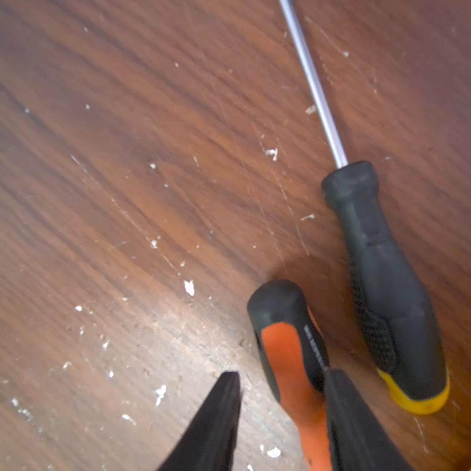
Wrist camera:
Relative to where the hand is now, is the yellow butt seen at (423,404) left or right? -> Right
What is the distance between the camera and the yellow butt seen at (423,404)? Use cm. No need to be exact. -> About 9 centimeters
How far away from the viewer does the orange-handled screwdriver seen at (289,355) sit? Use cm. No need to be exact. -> About 9 centimeters
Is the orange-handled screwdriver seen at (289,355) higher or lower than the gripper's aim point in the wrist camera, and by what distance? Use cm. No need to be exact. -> Up: 1 centimeter
